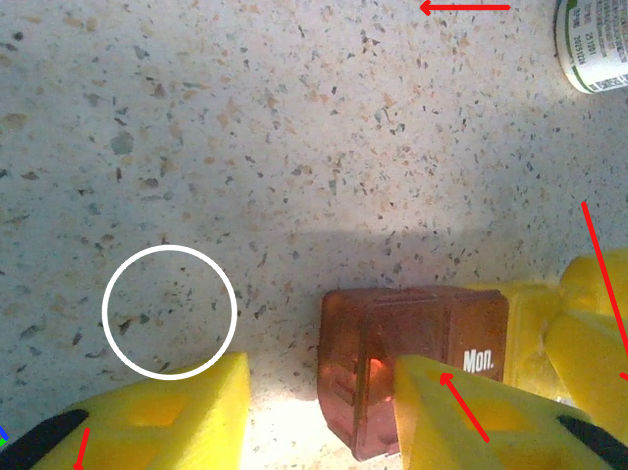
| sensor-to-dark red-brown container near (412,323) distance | 9.9 centimetres |
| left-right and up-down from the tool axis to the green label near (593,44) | right by 11.1 centimetres and up by 7.2 centimetres |
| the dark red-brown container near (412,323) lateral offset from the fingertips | right by 2.4 centimetres |
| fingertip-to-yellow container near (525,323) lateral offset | right by 6.4 centimetres |
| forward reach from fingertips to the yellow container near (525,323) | 2.7 centimetres |
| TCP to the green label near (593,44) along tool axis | 10.8 centimetres |
